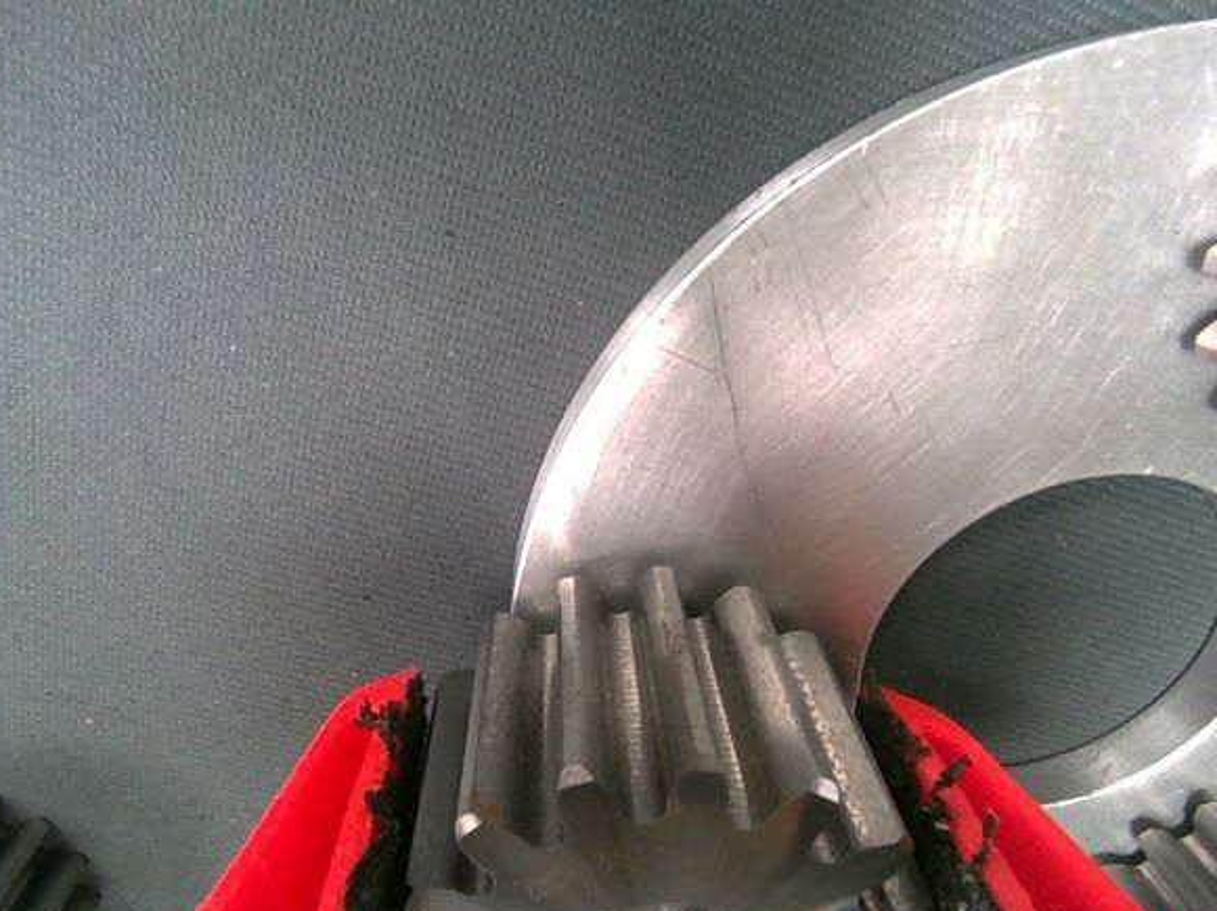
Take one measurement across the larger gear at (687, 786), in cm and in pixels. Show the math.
Physical span ≈ 4.1 cm
Edges: (424, 786), (882, 786)
Span in the image = 882 - 424 = 458 px
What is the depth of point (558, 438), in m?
0.090
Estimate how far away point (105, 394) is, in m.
0.089
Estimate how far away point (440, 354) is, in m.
0.089
